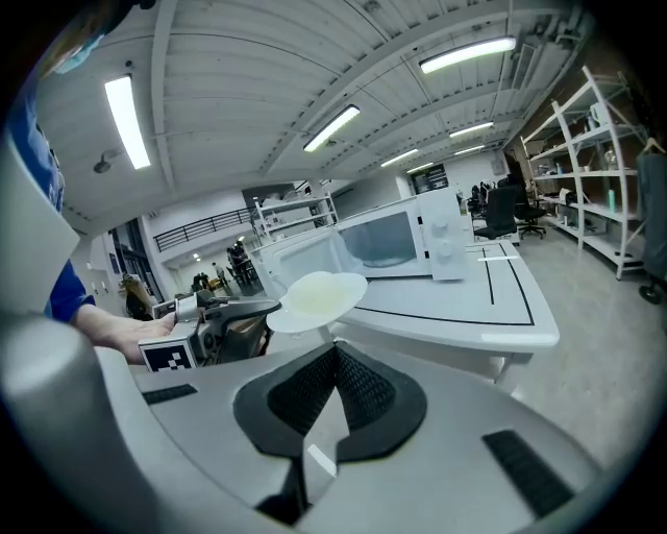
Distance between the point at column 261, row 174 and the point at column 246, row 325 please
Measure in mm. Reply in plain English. The point at column 261, row 174 and the point at column 246, row 325 are 4082 millimeters apart.
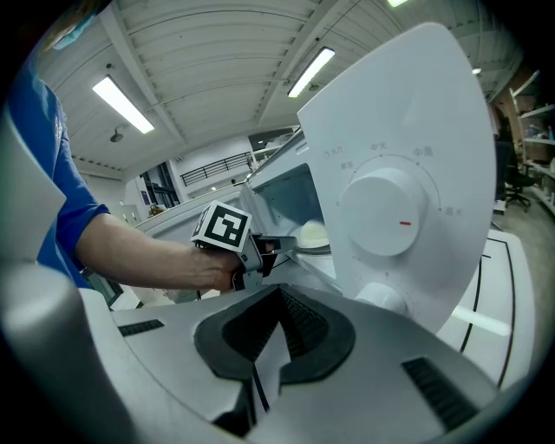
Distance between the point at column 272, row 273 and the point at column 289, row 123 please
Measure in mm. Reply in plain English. The point at column 272, row 273 and the point at column 289, row 123 are 4327 millimeters apart.
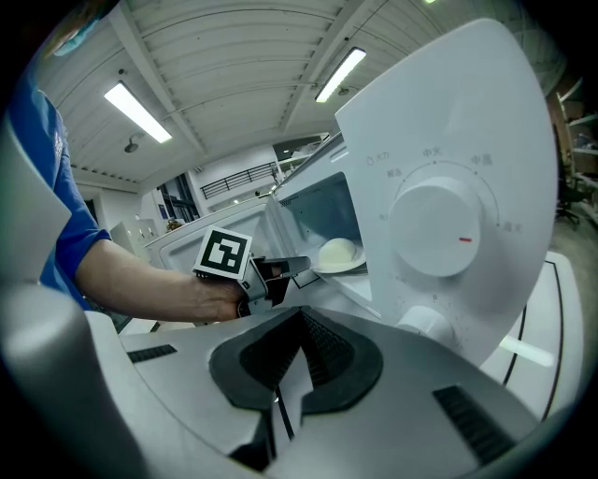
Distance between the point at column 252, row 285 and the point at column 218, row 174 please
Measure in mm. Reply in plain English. The point at column 252, row 285 and the point at column 218, row 174 are 6777 millimeters apart.
